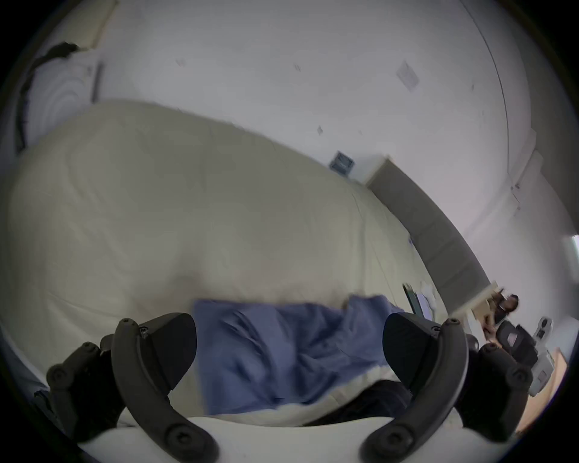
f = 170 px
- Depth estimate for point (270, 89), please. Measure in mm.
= 767
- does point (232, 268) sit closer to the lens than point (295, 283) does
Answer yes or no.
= Yes.
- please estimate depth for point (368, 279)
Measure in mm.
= 509
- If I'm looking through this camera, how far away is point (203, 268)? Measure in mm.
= 268
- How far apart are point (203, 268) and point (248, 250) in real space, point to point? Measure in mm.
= 102
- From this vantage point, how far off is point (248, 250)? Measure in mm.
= 345
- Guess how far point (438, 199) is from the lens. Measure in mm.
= 1480
